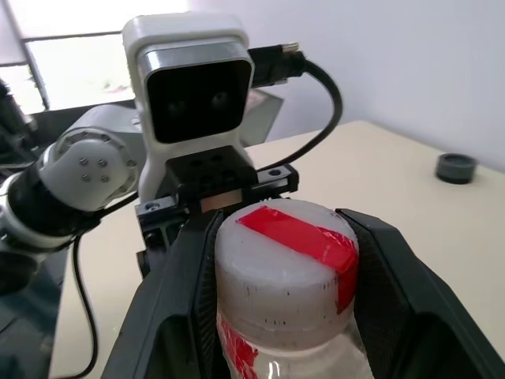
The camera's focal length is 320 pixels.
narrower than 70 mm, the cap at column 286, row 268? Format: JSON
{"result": true}
